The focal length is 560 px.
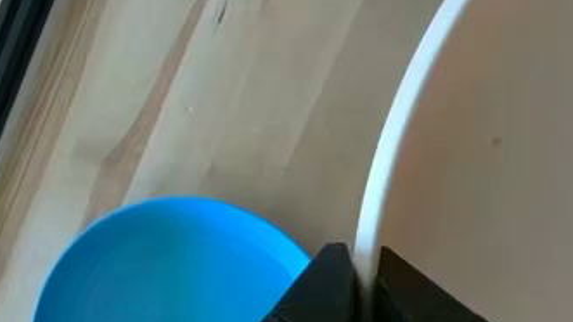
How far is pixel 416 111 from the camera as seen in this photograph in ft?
0.32

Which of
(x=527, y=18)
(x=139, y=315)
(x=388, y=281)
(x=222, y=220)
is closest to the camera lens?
(x=388, y=281)

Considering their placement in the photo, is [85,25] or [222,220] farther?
[85,25]

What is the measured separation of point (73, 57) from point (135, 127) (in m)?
0.06

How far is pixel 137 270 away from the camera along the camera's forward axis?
35.4 centimetres

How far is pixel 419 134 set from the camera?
0.11 meters

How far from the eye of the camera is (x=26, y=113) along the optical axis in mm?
375

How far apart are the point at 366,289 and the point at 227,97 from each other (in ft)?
0.90

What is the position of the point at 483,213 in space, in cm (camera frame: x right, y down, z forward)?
(4.2, 1.1, 11.7)

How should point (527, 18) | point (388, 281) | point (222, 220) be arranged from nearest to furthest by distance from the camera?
point (388, 281) → point (527, 18) → point (222, 220)

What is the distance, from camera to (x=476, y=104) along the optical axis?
111 mm

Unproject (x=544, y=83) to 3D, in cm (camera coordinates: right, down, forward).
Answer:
(5.4, -1.6, 11.5)

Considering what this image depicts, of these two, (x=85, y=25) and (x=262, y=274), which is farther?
(x=85, y=25)

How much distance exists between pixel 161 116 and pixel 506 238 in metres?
0.28

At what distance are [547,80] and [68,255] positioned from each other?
0.30 metres

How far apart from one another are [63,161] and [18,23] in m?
0.09

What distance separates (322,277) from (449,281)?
0.04m

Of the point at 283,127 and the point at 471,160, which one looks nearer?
the point at 471,160

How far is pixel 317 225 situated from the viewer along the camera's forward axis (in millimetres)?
344

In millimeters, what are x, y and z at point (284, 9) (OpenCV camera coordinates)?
(-1, -92, 345)

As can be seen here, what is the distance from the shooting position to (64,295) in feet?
1.14

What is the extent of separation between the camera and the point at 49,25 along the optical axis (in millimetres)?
371

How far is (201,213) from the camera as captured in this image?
33.2 cm
